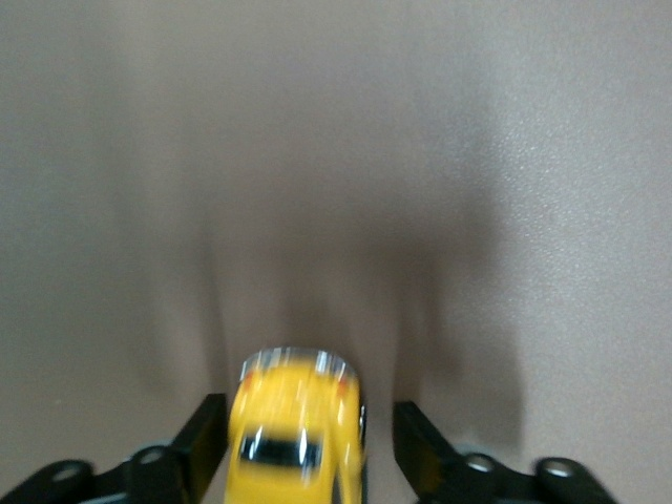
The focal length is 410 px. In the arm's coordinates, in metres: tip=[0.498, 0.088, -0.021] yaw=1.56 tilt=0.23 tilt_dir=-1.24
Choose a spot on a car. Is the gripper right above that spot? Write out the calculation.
Car: at (296, 425)
Spot straight below the gripper: (313, 410)
Offset right in the image ≈ 0.007 m (measured in the arm's xy plane; from this camera angle, the point appears left of the landing spot)
Offset up in the image ≈ 0.018 m (measured in the arm's xy plane; from this camera angle, the point appears below the landing spot)
Image right, in the arm's axes = (cos(yaw), sin(yaw)) = (cos(1.56), sin(1.56)) = (0.011, 1.000)
Image up, in the arm's axes = (-sin(yaw), cos(yaw)) = (-1.000, 0.011)
Move = offset right * image right + offset up * image up = 0.007 * (0.011, 1.000) + 0.018 * (-1.000, 0.011) = (-0.018, 0.007) m
Goal = tip + move = (0.498, 0.088) + (-0.018, 0.007) = (0.480, 0.095) m
Distance to move = sqrt((-0.018)^2 + 0.007^2) = 0.019 m
Lined up (within 0.02 m)? 0.019 < 0.02, so yes
